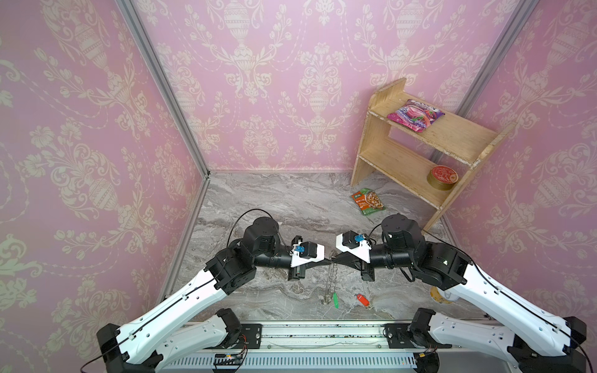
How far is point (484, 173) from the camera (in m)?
0.887
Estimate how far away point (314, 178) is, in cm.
120.9
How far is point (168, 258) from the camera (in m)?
0.943
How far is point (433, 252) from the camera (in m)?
0.476
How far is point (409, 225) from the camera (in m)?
0.468
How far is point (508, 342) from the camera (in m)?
0.477
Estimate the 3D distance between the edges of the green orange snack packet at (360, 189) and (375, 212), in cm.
14.4
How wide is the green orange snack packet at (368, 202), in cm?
12.7
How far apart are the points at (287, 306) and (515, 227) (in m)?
0.805
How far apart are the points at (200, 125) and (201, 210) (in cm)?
39.5
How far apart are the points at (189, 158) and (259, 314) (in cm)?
79.5
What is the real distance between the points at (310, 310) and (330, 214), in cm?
41.5
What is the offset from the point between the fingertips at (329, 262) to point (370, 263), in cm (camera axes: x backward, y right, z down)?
4.7, 9.1, -1.2
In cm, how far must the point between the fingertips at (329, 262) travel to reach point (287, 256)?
11.9
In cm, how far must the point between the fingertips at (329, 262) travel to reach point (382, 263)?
13.0
